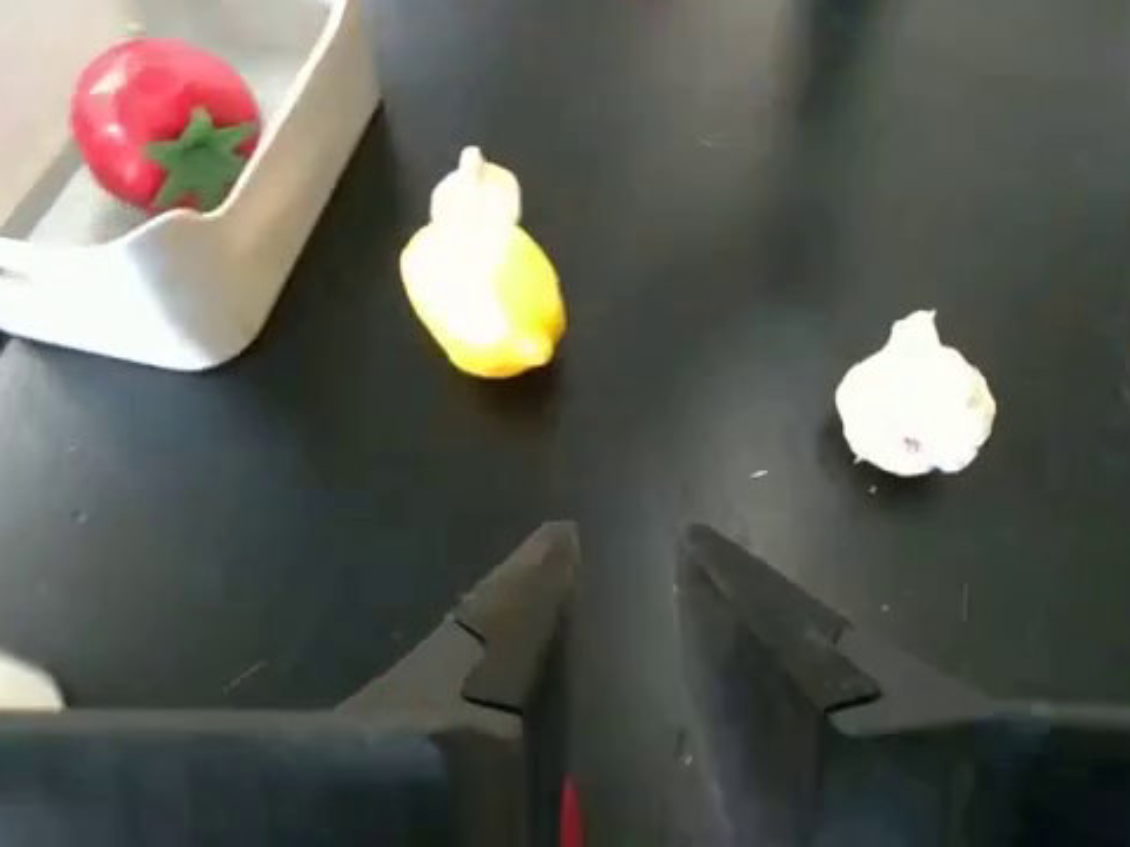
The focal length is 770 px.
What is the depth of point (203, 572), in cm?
26.2
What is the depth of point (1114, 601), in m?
0.238
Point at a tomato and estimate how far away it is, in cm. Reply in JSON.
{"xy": [165, 118], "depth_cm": 28.2}
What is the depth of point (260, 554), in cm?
26.4
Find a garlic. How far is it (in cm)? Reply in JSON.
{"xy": [914, 398], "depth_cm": 23.5}
